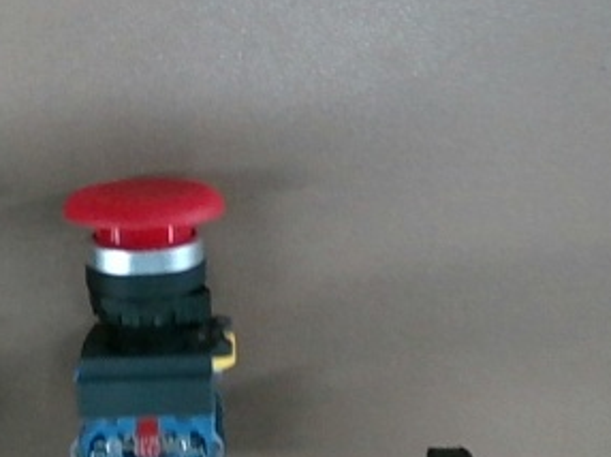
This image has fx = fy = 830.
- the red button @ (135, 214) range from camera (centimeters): 19.5
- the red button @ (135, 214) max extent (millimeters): 37
